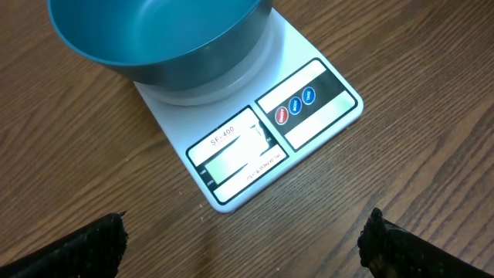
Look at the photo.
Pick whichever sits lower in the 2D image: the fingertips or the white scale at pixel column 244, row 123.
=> the fingertips
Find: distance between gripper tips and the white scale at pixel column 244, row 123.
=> 12.5 cm
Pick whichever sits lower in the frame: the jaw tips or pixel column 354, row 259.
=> pixel column 354, row 259
